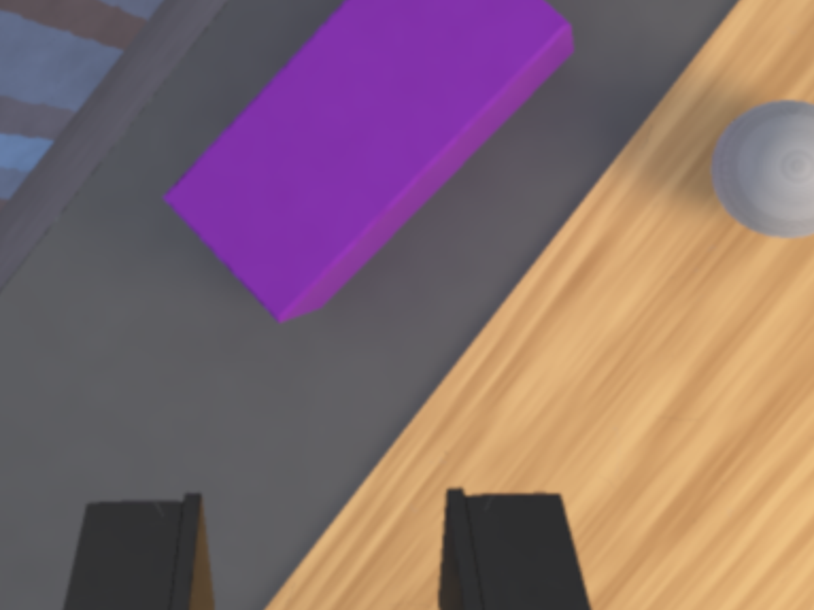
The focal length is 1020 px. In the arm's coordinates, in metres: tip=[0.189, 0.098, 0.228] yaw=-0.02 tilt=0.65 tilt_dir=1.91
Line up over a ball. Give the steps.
Ball: at (787, 168)
Spot straight below the gripper: (502, 321)
Offset right in the picture ≈ 0.086 m
Offset up in the picture ≈ 0.050 m
Picture right, in the arm's axes = (cos(yaw), sin(yaw)) = (cos(-0.02), sin(-0.02)) = (1.000, -0.020)
Picture up, in the arm's axes = (-sin(yaw), cos(yaw)) = (0.020, 1.000)
Move = offset right × picture right + offset up × picture up = 0.086 × (1.000, -0.020) + 0.050 × (0.020, 1.000) = (0.087, 0.048) m
Target = tip + move = (0.189, 0.098) + (0.087, 0.048) = (0.276, 0.146) m
Distance to move = √(0.087² + 0.048²) = 0.099 m
Lined up already (within 0.02 m)? 0.099 ≥ 0.02, so no
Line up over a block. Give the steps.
Block: at (370, 115)
Spot straight below the gripper: (502, 321)
Offset right in the picture ≈ -0.034 m
Offset up in the picture ≈ 0.069 m
Picture right, in the arm's axes = (cos(yaw), sin(yaw)) = (cos(-0.02), sin(-0.02)) = (1.000, -0.020)
Picture up, in the arm's axes = (-sin(yaw), cos(yaw)) = (0.020, 1.000)
Move = offset right × picture right + offset up × picture up = -0.034 × (1.000, -0.020) + 0.069 × (0.020, 1.000) = (-0.033, 0.070) m
Target = tip + move = (0.189, 0.098) + (-0.033, 0.070) = (0.156, 0.168) m
Distance to move = √((-0.033)² + 0.070²) = 0.077 m
Lined up already (within 0.02 m)? 0.077 ≥ 0.02, so no
